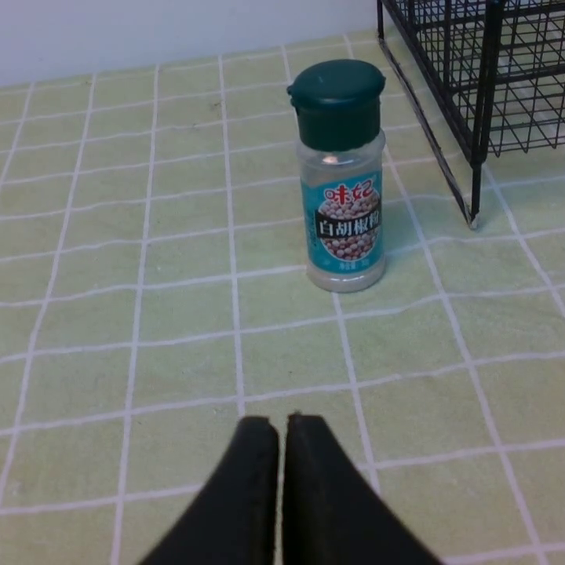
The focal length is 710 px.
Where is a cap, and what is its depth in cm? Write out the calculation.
Location: (337, 89)
Edges: (336, 60), (336, 151)
Apparent size = 151 - 60 = 91 px
Physical size ~ 3.8 cm
Depth = focal length * physical size / apparent size = 710 * 3.8 / 91 = 29.6 cm
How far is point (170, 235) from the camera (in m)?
0.39
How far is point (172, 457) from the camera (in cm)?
28.1
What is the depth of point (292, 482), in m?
0.10
